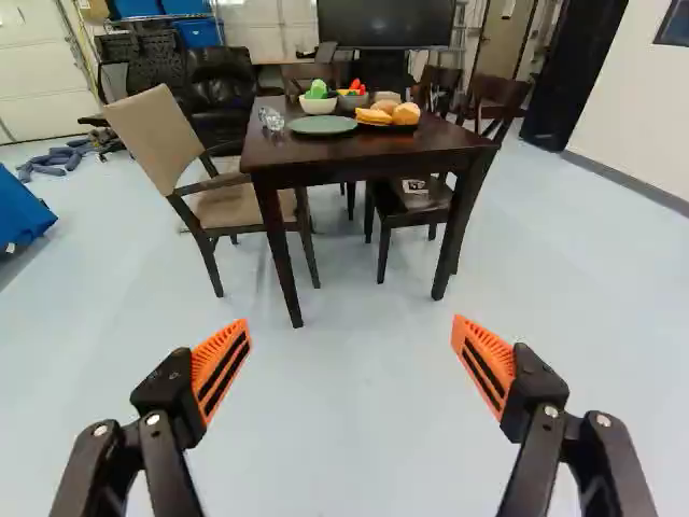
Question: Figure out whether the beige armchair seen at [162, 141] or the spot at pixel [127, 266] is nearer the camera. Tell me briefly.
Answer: The nearer one is the beige armchair seen at [162, 141].

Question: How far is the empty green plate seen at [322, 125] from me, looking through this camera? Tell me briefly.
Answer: I'd estimate 92.0 centimetres.

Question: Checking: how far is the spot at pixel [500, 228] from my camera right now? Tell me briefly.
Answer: Looks like 174.6 centimetres.

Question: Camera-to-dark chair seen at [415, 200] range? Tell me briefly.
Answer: The dark chair seen at [415, 200] sits about 114.7 centimetres away.

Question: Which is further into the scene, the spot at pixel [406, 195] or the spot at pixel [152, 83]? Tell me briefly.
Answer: It's the spot at pixel [152, 83].

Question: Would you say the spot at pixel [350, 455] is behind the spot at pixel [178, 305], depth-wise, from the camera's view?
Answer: No

